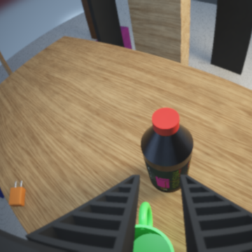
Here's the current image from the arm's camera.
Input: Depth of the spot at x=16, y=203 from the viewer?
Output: 326 mm
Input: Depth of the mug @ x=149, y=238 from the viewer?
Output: 255 mm
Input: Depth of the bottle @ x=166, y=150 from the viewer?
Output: 205 mm
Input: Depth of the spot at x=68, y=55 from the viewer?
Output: 696 mm
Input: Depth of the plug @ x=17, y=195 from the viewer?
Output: 337 mm
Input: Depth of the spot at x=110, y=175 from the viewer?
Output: 343 mm
